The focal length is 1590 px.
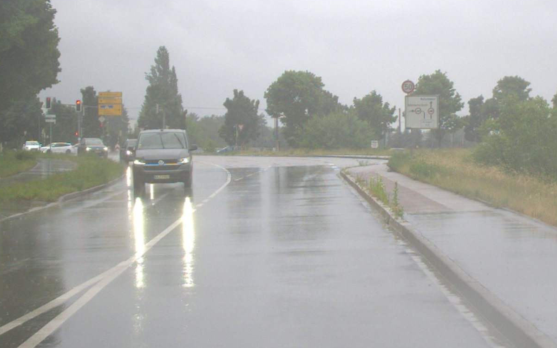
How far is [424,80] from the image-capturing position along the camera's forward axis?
71284 millimetres

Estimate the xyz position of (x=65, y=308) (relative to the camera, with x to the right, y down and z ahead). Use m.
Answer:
(-1.90, 1.19, 14.30)

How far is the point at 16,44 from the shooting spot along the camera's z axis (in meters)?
62.1

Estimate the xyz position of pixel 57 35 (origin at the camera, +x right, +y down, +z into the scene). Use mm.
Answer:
(-9947, -6204, 71861)

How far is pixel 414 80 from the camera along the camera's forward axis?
70935 mm

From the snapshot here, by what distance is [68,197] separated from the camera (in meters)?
41.7

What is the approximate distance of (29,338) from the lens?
476 inches

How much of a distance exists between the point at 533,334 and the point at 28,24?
50.5m

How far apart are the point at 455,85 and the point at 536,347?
6054 cm

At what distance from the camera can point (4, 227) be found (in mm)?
31817

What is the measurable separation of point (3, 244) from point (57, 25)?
40.7 metres

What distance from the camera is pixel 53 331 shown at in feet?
41.1

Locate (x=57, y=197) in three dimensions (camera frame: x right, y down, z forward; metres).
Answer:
(-5.81, 0.62, 42.00)

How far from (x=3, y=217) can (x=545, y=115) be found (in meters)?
32.6

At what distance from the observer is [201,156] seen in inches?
2044

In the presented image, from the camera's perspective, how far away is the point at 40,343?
39.0 feet
